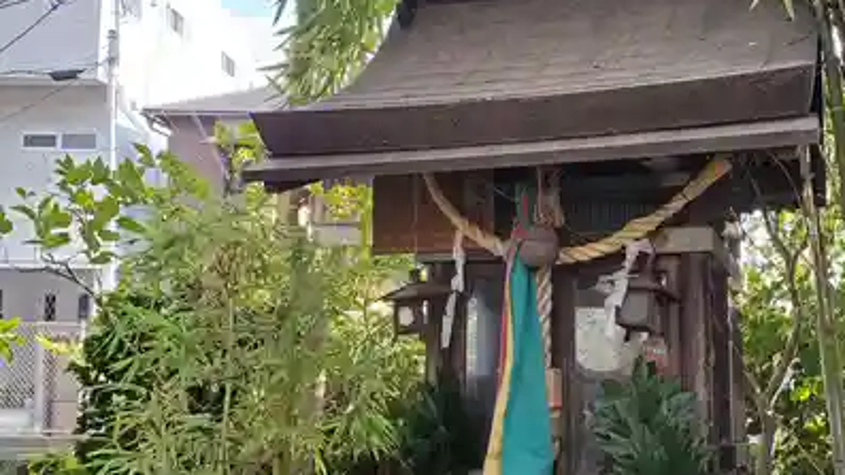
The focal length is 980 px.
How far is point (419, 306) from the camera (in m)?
3.445
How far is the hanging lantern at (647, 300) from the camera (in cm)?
301.2
